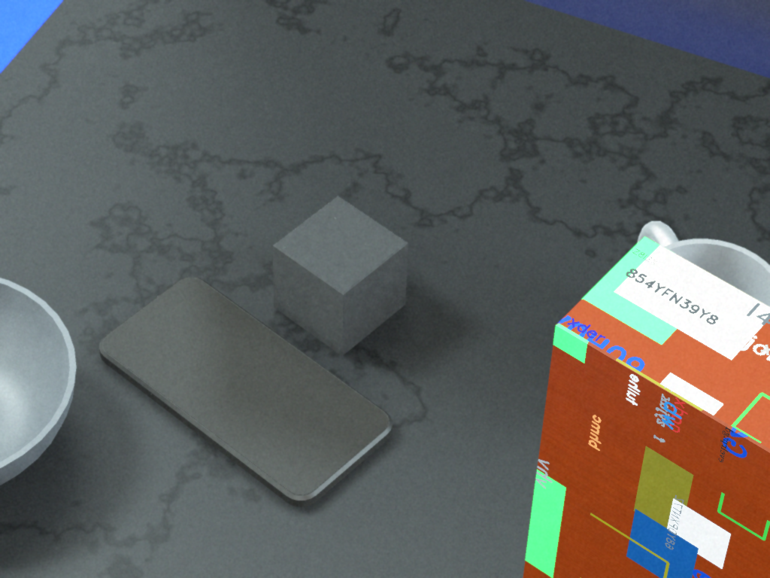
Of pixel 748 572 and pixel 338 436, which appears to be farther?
pixel 338 436

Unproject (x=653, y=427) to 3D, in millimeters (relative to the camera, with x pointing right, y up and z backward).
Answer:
(92, -47, -746)

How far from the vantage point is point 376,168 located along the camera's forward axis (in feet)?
3.878

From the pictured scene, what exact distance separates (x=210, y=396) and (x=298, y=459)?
5.8 centimetres

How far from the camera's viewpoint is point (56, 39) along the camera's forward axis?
1244 mm

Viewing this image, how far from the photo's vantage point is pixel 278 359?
108.0cm

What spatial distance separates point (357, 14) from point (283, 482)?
1.131 feet

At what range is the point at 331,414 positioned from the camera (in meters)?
1.057

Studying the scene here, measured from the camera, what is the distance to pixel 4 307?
1067 mm

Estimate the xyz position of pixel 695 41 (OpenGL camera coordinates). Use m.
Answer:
(0.185, 0.147, -1.305)

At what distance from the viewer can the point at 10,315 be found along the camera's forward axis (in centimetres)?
106.7

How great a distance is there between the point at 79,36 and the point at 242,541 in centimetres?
36.4

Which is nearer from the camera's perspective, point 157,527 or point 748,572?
point 748,572

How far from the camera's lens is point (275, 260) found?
1085mm

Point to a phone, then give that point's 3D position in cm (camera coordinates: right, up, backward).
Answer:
[247,390], at (-6.7, -5.0, -106.6)

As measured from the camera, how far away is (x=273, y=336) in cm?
108.9

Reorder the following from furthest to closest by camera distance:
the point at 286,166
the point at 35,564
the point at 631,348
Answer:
the point at 286,166
the point at 35,564
the point at 631,348

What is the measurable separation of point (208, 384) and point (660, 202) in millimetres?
271
